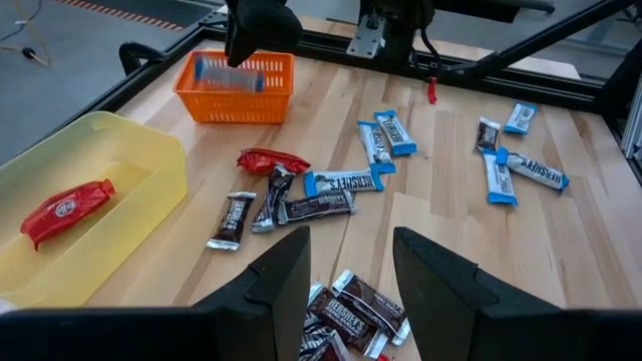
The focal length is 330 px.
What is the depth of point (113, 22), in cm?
254.0
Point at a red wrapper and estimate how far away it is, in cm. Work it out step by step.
Position in the image: (74, 204)
Endpoints: (57, 194), (77, 223)
Size in the image = √((77 - 57)² + (223 - 194)²) = 35 px
True size ≈ 3.5 cm
Distance from the camera = focal length × true size / size in the image = 330 × 3.5 / 35 = 33.0 cm
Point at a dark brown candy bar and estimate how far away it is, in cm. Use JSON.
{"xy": [226, 240], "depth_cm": 32.3}
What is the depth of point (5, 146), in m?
1.560
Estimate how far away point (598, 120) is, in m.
0.526
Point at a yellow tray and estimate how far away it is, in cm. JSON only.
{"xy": [105, 146], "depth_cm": 37.3}
